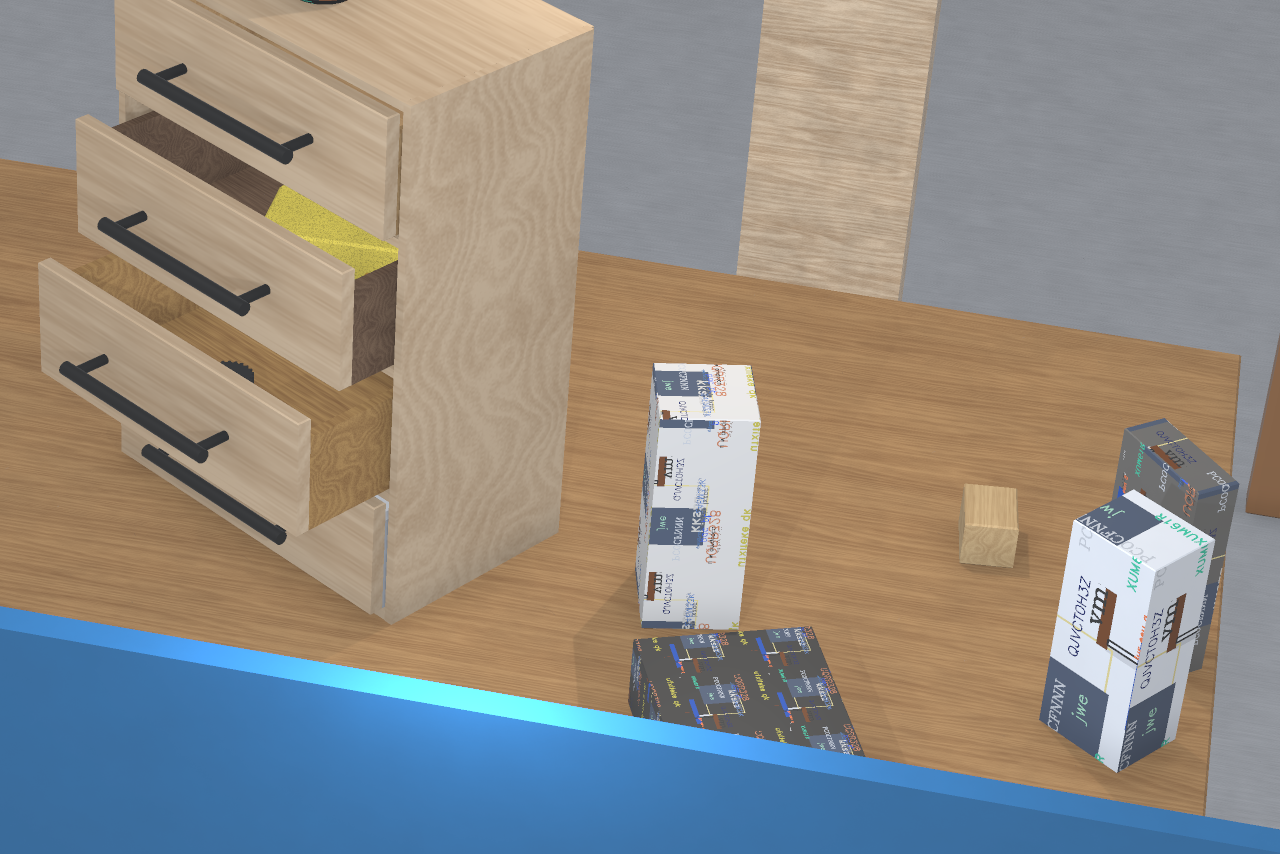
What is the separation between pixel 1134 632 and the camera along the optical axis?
2.417 meters

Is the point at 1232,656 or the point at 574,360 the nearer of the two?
the point at 574,360

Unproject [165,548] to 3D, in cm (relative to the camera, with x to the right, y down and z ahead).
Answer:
(-36.4, 9.3, 262.8)

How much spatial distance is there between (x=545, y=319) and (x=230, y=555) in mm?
313

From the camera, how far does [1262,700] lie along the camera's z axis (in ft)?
13.443

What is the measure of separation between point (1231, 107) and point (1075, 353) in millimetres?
2503

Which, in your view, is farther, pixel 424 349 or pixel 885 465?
pixel 885 465

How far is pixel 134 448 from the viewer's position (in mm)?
2701

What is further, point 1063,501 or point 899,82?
point 899,82

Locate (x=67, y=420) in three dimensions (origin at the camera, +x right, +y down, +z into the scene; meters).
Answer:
(-0.462, -0.005, 2.763)

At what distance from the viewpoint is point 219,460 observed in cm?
248.4

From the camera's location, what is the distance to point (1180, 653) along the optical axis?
246.2cm

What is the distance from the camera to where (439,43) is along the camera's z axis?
240.3 cm

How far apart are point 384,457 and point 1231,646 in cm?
193.4

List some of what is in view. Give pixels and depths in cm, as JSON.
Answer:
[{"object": "block", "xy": [988, 525], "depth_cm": 266.4}]

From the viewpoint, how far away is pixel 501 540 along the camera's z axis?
262.8 cm

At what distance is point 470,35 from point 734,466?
1.215 feet

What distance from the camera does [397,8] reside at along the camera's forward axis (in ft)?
8.017
